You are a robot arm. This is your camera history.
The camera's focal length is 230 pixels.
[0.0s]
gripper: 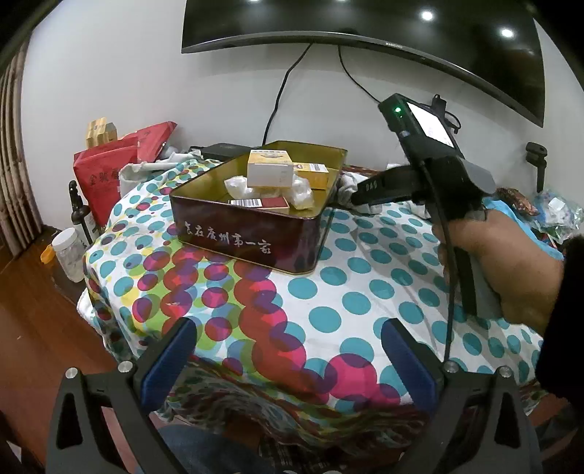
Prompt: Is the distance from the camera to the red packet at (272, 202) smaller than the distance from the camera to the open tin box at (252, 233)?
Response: no

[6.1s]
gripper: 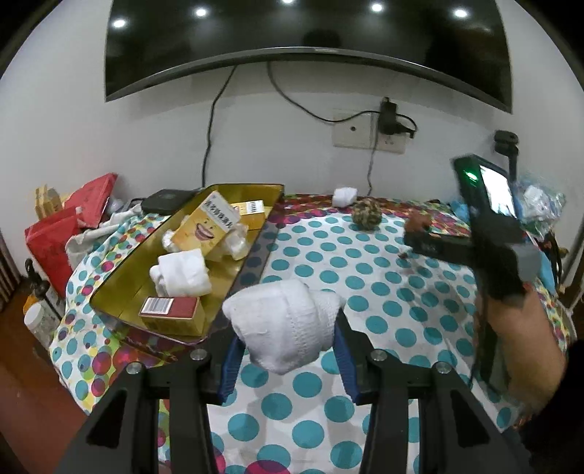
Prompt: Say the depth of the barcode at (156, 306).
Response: approximately 19.0 cm

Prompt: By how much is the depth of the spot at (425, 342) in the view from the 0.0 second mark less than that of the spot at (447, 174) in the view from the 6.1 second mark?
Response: 31.2 cm

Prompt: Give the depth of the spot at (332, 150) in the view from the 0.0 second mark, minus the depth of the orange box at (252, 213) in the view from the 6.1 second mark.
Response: 8.0 cm

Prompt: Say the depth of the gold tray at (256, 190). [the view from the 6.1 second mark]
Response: approximately 42.0 cm

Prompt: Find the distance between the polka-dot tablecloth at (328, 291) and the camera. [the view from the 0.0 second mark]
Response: approximately 18.4 cm

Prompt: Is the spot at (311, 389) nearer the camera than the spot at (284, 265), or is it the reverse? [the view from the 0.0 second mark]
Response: the spot at (311, 389)

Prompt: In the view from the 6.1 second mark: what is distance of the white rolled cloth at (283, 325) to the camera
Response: approximately 9.1 cm

